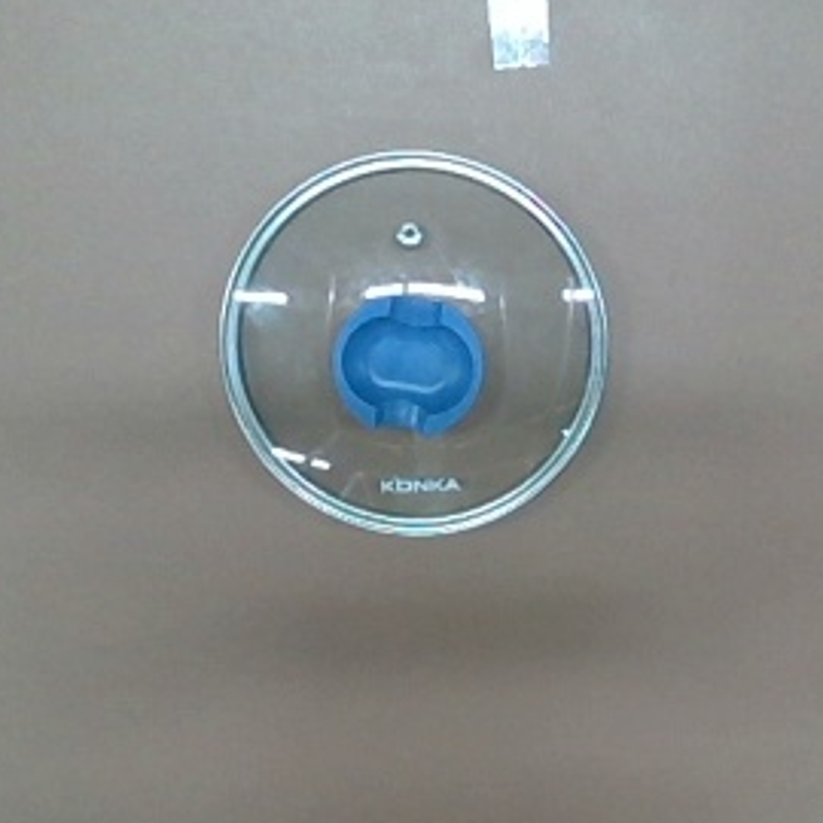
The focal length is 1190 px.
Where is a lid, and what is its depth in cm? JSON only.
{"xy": [416, 333], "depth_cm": 46.7}
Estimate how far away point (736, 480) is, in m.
0.550
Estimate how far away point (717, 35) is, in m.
0.496
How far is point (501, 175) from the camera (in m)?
0.506
